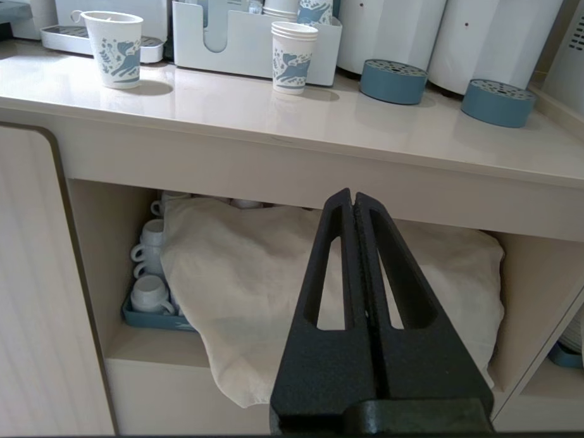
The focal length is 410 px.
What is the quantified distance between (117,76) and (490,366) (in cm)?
90.2

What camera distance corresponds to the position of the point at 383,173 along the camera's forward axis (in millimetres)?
560

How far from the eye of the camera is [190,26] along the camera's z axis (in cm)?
69.7

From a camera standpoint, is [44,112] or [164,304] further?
[164,304]

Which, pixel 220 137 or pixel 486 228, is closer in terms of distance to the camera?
pixel 220 137

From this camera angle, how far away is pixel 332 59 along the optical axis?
72.5 centimetres

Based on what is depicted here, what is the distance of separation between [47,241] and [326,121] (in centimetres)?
44.4

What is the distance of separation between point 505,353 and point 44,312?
875mm

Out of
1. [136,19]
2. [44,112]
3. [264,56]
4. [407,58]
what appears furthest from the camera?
[407,58]

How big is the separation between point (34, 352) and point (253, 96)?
23.46 inches

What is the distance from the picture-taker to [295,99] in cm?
67.5

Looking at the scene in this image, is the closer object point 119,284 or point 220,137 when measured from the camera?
point 220,137

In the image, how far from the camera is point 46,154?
556 millimetres

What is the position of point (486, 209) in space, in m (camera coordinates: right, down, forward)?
(0.283, -0.014, 0.587)

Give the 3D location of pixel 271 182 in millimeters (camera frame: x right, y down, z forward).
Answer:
(-26, -51, 578)

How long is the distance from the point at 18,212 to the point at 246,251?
375 mm

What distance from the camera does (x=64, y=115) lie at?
1.753 ft

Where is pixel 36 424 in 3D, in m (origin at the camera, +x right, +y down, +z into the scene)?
(-0.526, 0.424, 0.888)

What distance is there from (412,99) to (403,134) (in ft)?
0.551

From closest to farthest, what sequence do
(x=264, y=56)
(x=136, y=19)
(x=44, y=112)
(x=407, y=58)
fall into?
(x=44, y=112) → (x=136, y=19) → (x=264, y=56) → (x=407, y=58)

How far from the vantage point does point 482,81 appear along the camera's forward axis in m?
0.752

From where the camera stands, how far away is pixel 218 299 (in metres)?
0.817

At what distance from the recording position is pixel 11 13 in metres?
0.696
